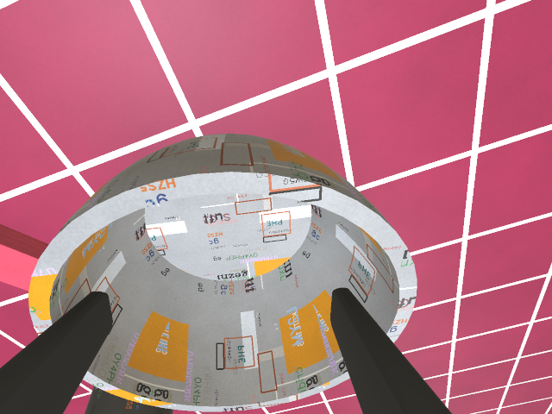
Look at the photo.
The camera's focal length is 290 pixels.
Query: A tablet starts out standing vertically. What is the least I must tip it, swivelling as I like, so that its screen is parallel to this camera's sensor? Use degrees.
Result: 54°
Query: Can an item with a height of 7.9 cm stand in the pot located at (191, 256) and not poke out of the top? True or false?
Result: False
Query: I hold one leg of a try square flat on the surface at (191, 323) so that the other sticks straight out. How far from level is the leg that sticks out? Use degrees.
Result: 17°
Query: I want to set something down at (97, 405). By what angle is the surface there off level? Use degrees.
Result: 90°
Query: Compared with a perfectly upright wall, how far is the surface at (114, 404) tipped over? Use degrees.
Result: 0°
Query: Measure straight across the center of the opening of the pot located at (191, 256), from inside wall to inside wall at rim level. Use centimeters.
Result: 10.2 cm
